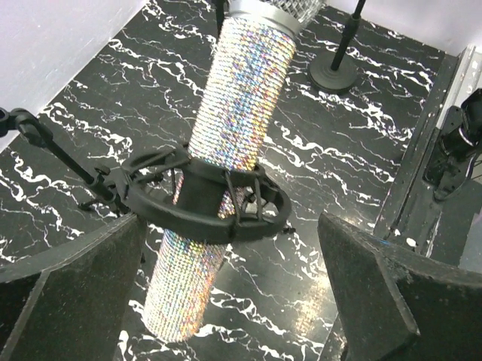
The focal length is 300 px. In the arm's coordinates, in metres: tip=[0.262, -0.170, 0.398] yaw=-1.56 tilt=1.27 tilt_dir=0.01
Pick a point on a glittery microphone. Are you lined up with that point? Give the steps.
Glittery microphone: at (254, 52)
Spot straight below the gripper: (231, 218)
Gap right in the picture ≈ 0.010 m
Gap up in the picture ≈ 0.070 m
Picture right, in the arm's axes = (cos(yaw), sin(yaw)) = (cos(-1.56), sin(-1.56)) = (0.011, -1.000)
Picture up, in the arm's axes = (-sin(yaw), cos(yaw)) = (1.000, 0.011)
Move = gap right × picture right + gap up × picture up = 0.010 × (0.011, -1.000) + 0.070 × (1.000, 0.011) = (0.070, -0.009) m
Goal = tip + move = (0.262, -0.170) + (0.070, -0.009) = (0.332, -0.179) m
Length of the move = √(0.070² + (-0.009)²) = 0.071 m
Lined up (within 0.02 m)? 0.071 ≥ 0.02, so no
